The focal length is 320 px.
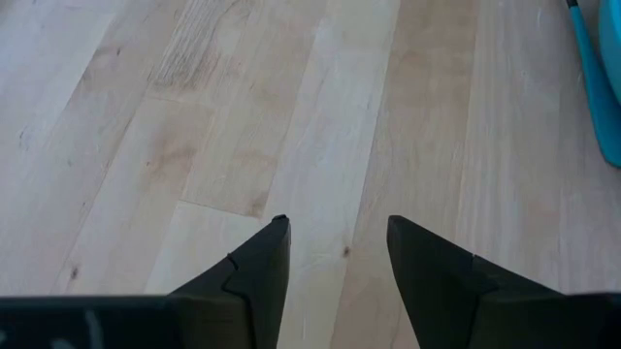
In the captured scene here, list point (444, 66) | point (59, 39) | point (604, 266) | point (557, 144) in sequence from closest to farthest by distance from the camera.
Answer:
point (604, 266), point (557, 144), point (444, 66), point (59, 39)

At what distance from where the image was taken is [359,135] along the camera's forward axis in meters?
0.17

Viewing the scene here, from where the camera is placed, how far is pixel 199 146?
17.5 cm

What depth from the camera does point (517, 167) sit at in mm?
157

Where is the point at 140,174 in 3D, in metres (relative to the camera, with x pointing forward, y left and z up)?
(0.172, 0.095, 0.002)

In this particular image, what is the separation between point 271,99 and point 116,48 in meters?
0.11

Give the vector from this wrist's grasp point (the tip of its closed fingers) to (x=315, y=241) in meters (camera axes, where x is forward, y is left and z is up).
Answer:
(0.043, 0.009, -0.012)

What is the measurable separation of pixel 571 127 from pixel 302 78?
14.6cm

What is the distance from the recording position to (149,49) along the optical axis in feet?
0.66

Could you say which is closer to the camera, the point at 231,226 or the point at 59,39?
the point at 231,226

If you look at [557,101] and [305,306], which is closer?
[305,306]

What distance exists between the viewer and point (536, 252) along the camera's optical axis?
142mm

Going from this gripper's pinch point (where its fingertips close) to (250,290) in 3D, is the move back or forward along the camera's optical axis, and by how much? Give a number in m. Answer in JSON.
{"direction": "back", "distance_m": 0.049}

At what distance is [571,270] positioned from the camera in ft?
0.46

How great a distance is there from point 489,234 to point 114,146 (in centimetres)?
20.4

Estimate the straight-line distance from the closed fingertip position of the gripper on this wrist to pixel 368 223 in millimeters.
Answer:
47

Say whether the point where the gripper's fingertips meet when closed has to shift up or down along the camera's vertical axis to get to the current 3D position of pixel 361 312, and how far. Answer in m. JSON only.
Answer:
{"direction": "down", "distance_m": 0.042}

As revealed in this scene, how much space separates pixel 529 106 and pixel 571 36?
0.183 feet

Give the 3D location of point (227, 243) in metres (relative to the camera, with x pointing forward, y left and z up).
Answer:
(0.155, 0.042, -0.033)

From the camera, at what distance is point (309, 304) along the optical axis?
0.469 feet

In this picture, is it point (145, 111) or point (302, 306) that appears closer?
point (302, 306)

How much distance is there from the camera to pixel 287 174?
0.17 meters

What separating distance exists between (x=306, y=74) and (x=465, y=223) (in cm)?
11.9

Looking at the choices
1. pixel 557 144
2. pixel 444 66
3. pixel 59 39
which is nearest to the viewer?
pixel 557 144

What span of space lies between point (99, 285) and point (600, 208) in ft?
0.80

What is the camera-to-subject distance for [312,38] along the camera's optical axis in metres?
0.19

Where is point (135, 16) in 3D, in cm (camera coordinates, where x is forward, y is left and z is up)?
(21.2, 12.1, 10.9)
